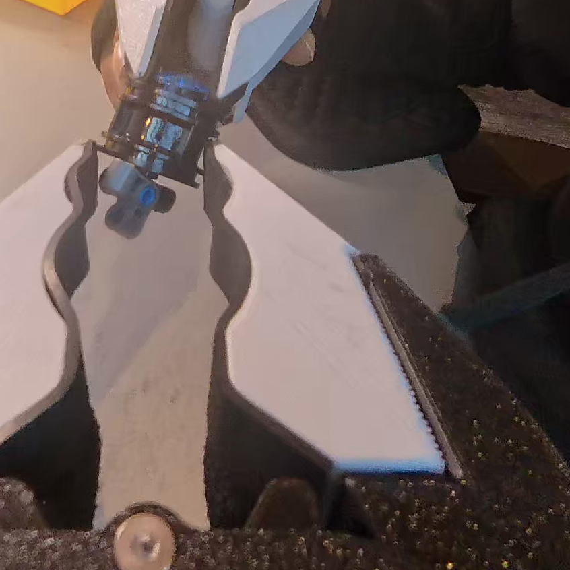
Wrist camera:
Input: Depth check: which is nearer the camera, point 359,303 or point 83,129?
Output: Point 359,303
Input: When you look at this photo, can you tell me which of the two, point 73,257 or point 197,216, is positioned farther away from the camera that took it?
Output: Point 197,216
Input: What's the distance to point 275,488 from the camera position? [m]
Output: About 0.066 metres
